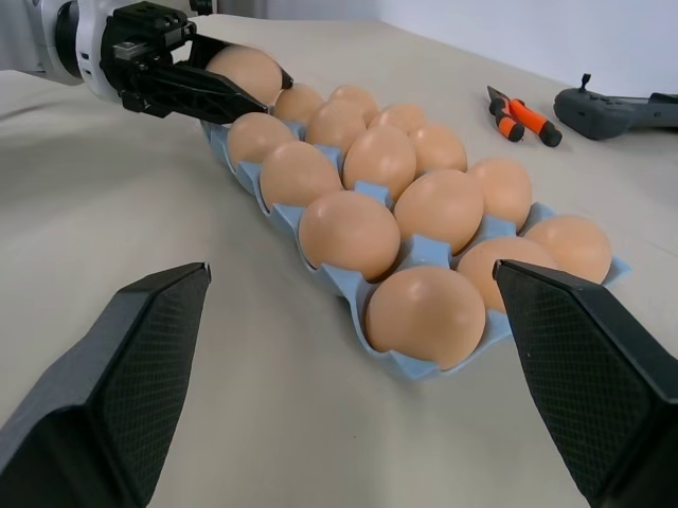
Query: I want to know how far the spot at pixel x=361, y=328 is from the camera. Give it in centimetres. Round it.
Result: It's 16 centimetres away.
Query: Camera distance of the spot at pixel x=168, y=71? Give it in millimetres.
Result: 250 millimetres, roughly.
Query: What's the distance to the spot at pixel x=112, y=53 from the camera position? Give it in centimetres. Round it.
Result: I'd say 25 centimetres.
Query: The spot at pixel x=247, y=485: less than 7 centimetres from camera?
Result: nope
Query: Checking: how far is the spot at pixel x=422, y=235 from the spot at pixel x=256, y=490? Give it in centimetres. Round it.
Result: Just about 13 centimetres.
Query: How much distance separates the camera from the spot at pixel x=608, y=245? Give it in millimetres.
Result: About 197 millimetres.
